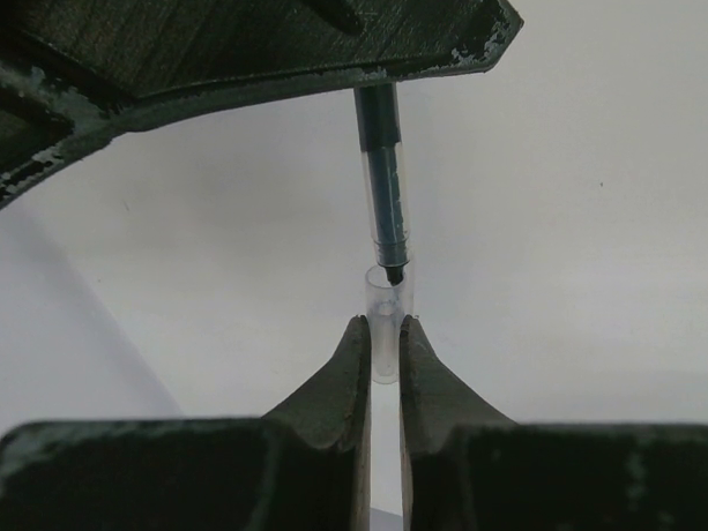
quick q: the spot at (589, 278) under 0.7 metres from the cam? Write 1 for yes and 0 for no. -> 1
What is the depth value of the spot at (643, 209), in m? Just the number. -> 0.252
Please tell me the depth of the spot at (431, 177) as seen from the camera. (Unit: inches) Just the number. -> 12.1
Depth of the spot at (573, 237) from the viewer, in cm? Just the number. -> 28.1
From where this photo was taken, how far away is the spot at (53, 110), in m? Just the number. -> 0.076
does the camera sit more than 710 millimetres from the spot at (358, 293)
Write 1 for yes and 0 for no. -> 0
